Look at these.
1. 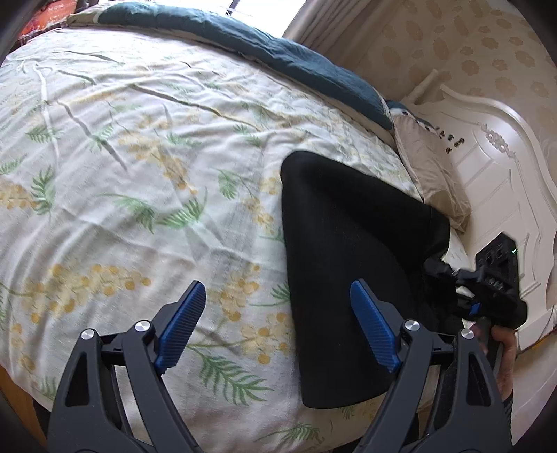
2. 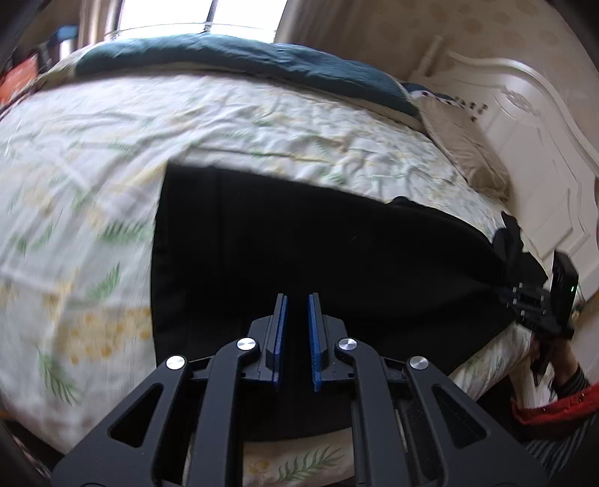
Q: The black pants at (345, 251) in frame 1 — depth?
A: Somewhere near 159 millimeters.
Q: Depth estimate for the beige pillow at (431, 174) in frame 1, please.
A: The depth is 559 millimeters.
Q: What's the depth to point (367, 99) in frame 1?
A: Maybe 644 millimeters.
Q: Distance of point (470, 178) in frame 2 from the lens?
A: 568 millimeters, roughly.
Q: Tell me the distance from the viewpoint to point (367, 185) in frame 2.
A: The camera is 337 millimeters from point (367, 185) in frame 2.
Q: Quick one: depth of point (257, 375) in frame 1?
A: The depth is 120 millimeters.
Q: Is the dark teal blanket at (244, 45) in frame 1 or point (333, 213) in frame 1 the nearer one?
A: Going with point (333, 213) in frame 1.
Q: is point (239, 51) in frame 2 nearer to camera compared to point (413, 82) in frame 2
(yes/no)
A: Yes
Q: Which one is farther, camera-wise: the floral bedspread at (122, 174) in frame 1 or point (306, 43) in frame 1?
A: Point (306, 43) in frame 1, by depth.
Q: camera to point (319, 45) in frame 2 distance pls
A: Estimated at 1087 millimeters.
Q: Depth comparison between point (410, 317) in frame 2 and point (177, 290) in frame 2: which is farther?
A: Point (410, 317) in frame 2 is deeper.
